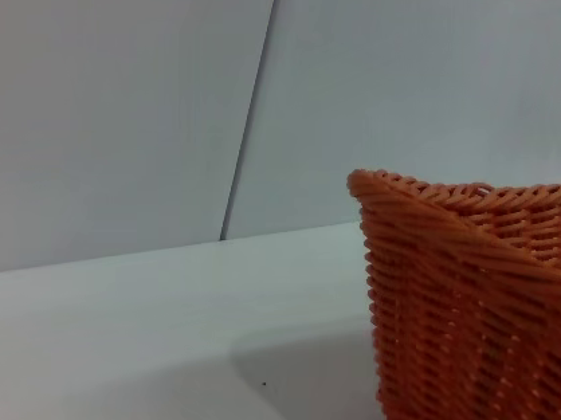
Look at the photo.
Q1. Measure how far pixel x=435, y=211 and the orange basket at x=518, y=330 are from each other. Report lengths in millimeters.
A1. ~45 mm

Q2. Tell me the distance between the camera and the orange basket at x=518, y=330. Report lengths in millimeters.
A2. ~257 mm

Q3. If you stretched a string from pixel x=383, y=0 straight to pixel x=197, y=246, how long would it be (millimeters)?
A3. ~181 mm

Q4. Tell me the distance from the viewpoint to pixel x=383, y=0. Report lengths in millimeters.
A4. ~486 mm

